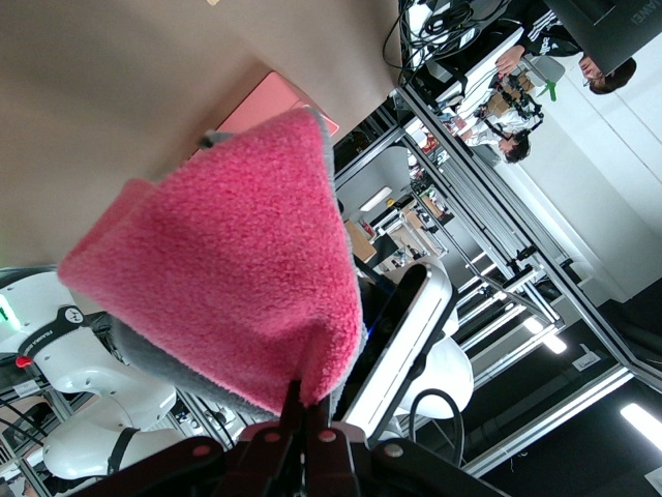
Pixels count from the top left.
(1) Under 2.5 inches from the camera, the cloth located at x=228, y=259?
Solution: Nope
(2) Determine whether the spot at x=307, y=223 is positioned at a distance of less than 2.8 inches from the camera.
Solution: Nope
(3) Of the spot at x=453, y=40 and the spot at x=47, y=156, which is a longer way from the camera?
Solution: The spot at x=453, y=40
(4) Is the spot at x=203, y=463 more remote from the camera than the spot at x=246, y=409?
Solution: Nope
(5) Say the depth of the spot at x=177, y=176.
Solution: ~5.6 inches
